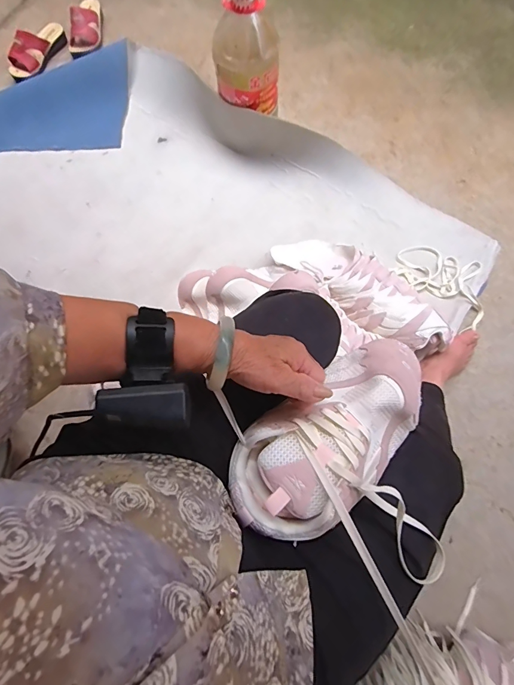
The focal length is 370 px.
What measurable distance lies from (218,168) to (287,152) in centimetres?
18.8

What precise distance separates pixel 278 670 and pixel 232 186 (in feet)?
3.20

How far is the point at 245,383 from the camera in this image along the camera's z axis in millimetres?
320

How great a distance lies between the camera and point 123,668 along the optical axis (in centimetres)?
17.8

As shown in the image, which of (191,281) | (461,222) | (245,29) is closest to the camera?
(191,281)

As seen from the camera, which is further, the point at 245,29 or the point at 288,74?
the point at 288,74

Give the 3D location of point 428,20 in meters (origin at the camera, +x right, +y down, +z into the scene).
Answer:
(0.528, -0.994, 1.148)

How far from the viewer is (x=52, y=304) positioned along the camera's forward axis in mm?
264

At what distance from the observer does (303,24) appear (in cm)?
116.0

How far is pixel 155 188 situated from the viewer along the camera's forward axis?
0.99 meters

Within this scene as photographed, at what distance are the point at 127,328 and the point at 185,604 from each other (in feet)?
0.61

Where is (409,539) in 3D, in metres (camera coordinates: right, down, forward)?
(0.154, 0.199, 0.376)

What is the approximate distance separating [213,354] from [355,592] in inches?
10.89

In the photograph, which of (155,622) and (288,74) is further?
(288,74)

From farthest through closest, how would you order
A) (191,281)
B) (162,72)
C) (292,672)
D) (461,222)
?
(162,72) → (461,222) → (191,281) → (292,672)

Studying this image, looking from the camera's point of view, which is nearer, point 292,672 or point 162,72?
point 292,672

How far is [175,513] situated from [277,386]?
130 millimetres

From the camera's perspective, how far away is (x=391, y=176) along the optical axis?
3.292 feet

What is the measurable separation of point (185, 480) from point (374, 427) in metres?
0.20

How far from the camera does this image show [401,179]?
3.274 feet

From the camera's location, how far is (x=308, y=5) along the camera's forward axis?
3.923 feet

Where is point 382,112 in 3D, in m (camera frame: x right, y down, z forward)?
(0.357, -0.652, 1.055)

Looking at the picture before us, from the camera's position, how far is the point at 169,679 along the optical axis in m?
0.18
